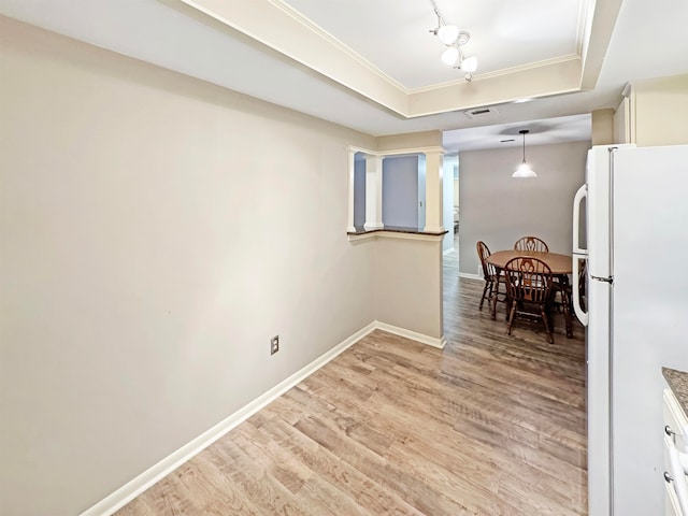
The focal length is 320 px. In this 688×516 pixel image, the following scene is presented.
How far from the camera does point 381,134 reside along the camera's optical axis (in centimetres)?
351

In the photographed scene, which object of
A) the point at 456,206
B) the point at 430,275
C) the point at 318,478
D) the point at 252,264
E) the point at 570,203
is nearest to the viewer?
the point at 318,478

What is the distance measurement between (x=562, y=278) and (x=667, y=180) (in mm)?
3010

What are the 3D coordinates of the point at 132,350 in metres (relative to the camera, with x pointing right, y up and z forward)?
(-1.12, -0.49, 1.68)

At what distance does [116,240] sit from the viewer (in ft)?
5.20

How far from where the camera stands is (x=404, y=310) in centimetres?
362

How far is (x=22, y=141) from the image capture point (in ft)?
4.19

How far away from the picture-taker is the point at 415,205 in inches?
235

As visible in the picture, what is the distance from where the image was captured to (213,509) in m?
1.61

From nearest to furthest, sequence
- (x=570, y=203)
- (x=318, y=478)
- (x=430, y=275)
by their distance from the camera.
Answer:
(x=318, y=478) → (x=430, y=275) → (x=570, y=203)

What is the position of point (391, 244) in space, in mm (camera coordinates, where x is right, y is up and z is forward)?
(551, 155, 3650)

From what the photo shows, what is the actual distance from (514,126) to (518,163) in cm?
191

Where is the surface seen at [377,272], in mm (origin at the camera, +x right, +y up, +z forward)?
(403, -173, 3773)

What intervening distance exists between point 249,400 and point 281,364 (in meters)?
0.36

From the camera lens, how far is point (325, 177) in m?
2.93

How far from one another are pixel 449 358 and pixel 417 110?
7.64 feet

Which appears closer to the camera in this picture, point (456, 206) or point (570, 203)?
point (570, 203)

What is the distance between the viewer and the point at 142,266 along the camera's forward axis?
1.69m

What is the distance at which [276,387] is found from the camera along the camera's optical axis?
2566 millimetres

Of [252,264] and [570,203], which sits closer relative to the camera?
[252,264]

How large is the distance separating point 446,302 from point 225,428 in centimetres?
370

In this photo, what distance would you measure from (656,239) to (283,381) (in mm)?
2484
